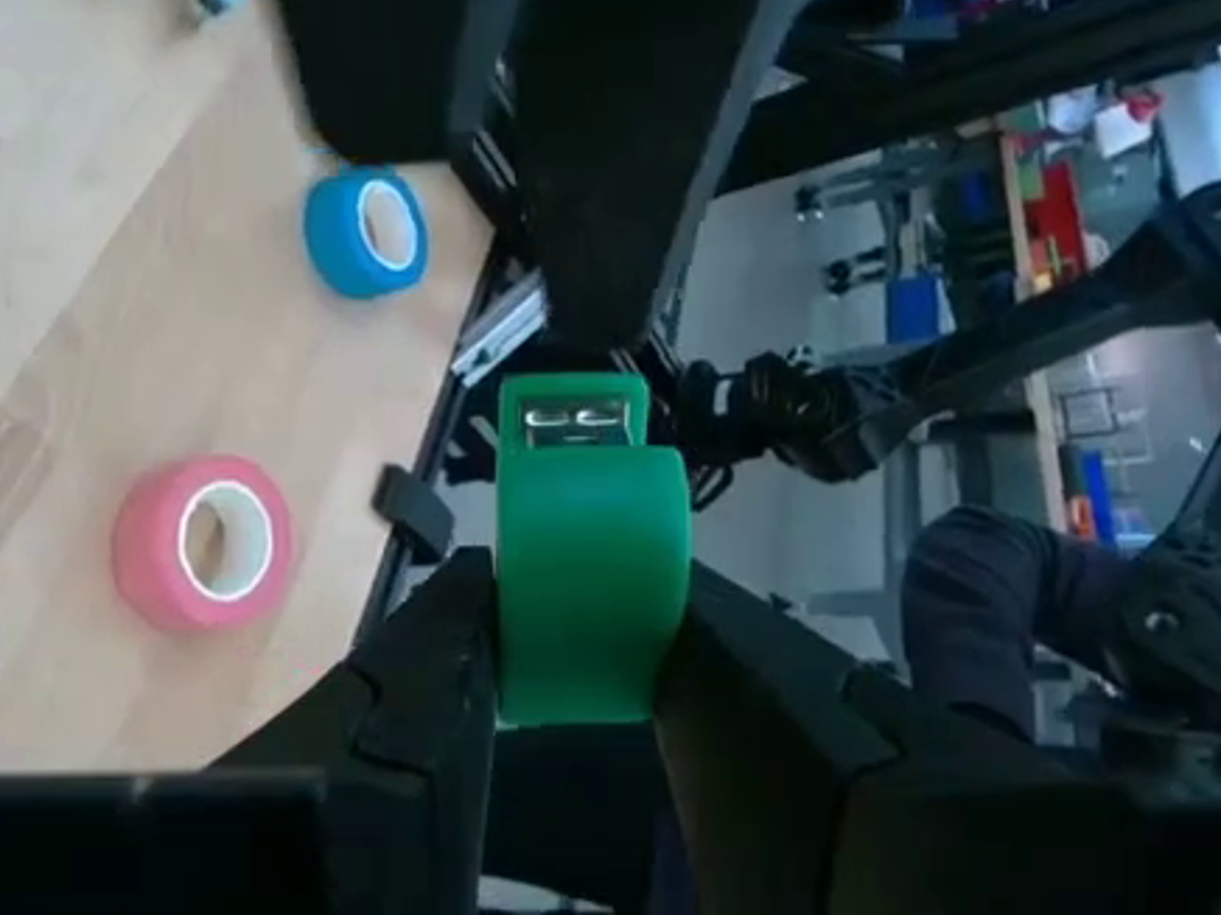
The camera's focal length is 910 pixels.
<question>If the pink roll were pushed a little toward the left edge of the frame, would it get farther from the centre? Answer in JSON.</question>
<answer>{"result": "yes"}</answer>
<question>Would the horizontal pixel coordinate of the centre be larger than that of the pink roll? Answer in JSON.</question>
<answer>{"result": "yes"}</answer>
